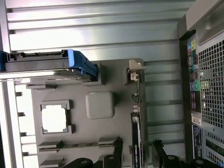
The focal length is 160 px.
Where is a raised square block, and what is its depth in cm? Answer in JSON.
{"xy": [99, 104], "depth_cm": 16.7}
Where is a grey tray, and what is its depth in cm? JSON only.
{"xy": [87, 135], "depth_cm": 30.9}
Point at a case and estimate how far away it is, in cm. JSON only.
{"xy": [218, 80], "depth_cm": 20.8}
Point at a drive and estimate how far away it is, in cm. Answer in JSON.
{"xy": [48, 67], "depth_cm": 15.5}
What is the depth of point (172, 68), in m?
0.310
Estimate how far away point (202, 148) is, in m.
0.302
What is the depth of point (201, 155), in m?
0.302
